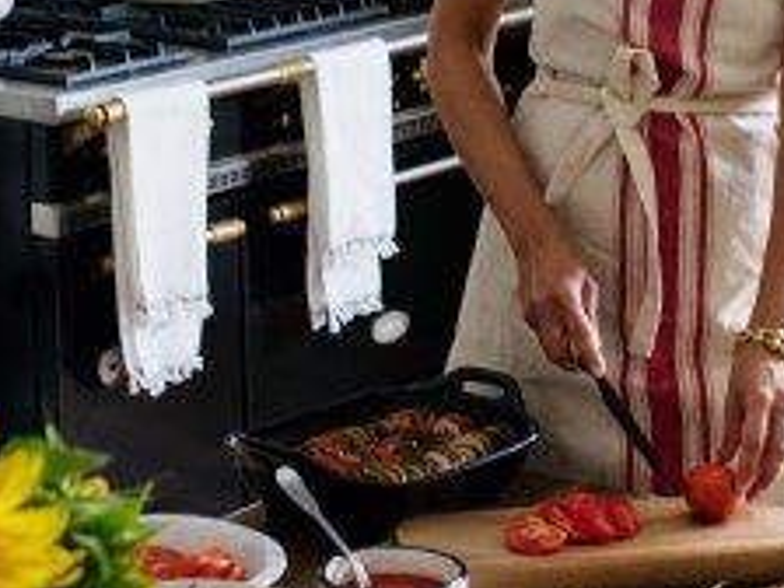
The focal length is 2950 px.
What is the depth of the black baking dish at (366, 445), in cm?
250.2
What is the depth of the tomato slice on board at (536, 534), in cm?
244.5
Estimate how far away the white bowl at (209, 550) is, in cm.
237.7
